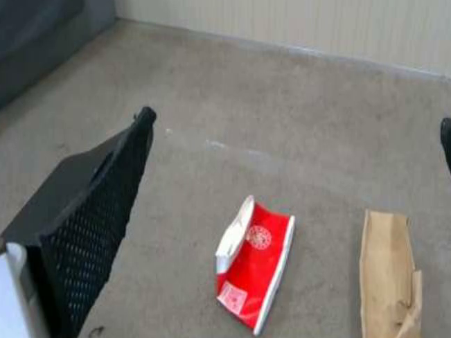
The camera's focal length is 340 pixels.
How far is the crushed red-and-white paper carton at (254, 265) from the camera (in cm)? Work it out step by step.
Actual span ≈ 10.1 cm
Edges: (216, 251), (281, 276)
Span in the image = sqrt((281 - 216)^2 + (276 - 251)^2) = 70 px
Depth = focal length * actual span / span in the image = 340 * 10.1 / 70 = 49.1 cm
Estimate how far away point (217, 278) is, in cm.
48.1
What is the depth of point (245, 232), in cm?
49.6
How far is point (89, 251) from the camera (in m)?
0.085
